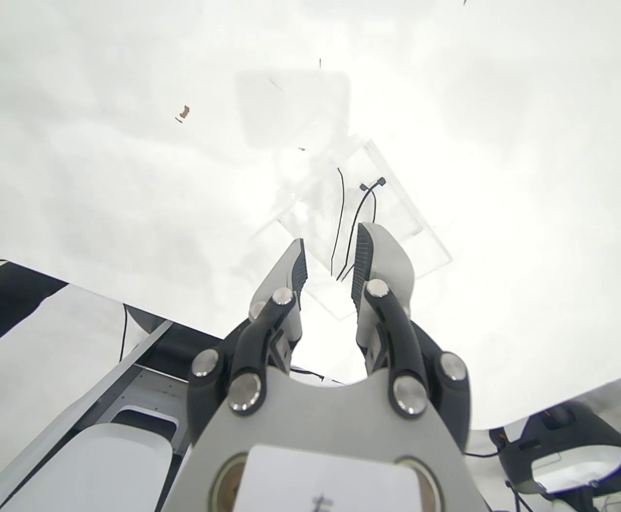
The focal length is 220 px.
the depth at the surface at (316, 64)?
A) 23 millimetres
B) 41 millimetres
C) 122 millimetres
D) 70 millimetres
C
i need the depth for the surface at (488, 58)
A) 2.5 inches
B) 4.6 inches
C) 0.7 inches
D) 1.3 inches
B
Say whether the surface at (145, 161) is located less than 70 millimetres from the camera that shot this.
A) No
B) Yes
A
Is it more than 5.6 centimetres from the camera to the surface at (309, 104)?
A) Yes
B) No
A
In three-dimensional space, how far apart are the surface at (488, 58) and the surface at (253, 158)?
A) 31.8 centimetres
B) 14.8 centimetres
B
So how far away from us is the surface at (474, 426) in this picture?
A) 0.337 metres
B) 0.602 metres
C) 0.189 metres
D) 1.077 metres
A
